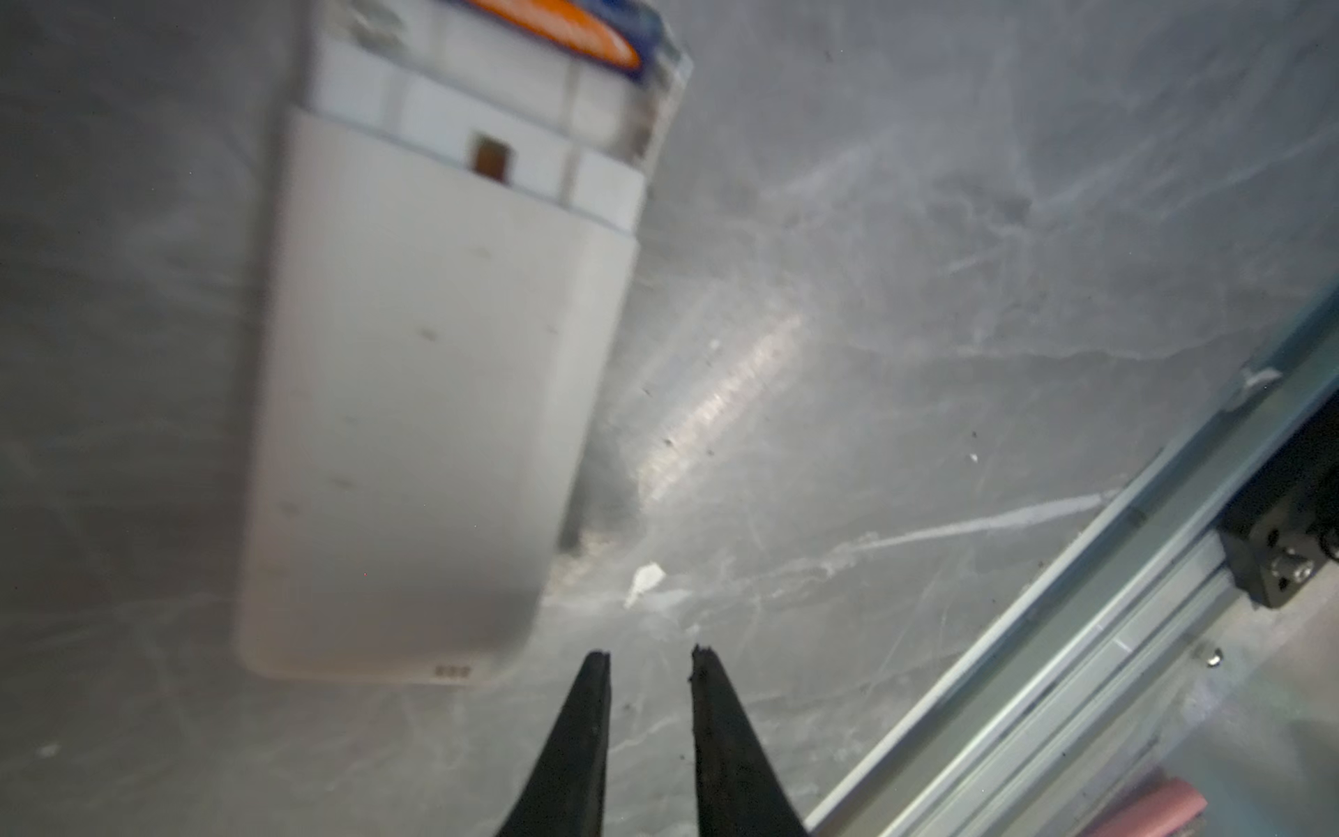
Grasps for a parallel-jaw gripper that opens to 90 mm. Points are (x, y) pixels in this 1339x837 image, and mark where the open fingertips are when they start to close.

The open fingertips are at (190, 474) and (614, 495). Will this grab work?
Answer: Yes

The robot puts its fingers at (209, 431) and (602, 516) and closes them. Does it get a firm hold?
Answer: Yes

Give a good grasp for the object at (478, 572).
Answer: [[206, 363], [625, 451]]

